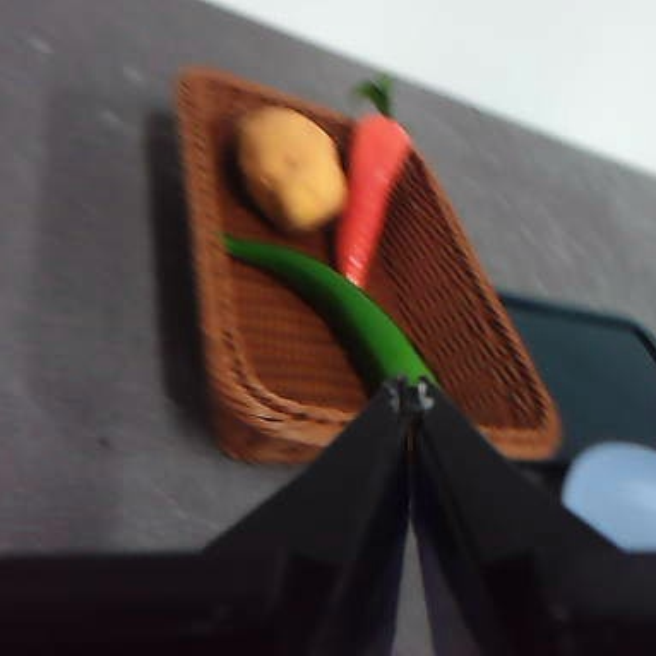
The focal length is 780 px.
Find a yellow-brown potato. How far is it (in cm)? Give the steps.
Pixel: (290, 168)
Edge pixels: (272, 106), (309, 232)
Apparent size = √((309 - 272)² + (232 - 106)²) = 131 px
Actual size ≈ 8.7 cm
Distance from the camera = focal length · actual size / apparent size = 780 · 8.7 / 131 = 51.8 cm
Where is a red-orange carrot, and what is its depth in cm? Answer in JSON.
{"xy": [370, 189], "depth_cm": 51.7}
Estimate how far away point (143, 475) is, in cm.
33.6
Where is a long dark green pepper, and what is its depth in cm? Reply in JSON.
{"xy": [333, 304], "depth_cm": 44.4}
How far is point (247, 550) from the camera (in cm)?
7.9
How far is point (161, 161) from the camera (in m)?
0.516
